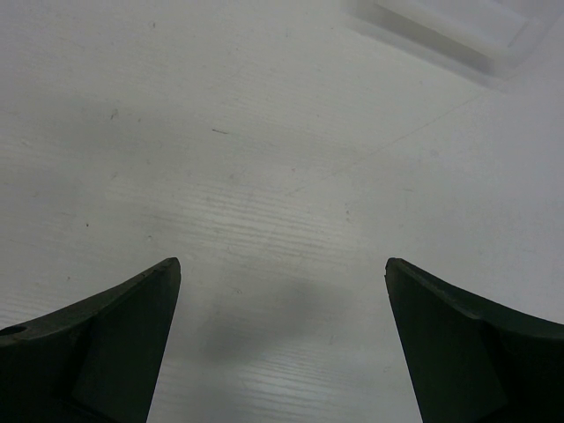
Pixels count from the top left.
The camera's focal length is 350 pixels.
The scene depth at pixel (x=462, y=172) is 10 inches.
The scene depth at pixel (x=112, y=264) is 7 inches.
The scene depth at pixel (x=163, y=189) is 8 inches.
The scene depth at pixel (x=240, y=13) is 9 inches.
The scene depth at pixel (x=192, y=338) is 7 inches.
The scene depth at pixel (x=260, y=390) is 8 inches.
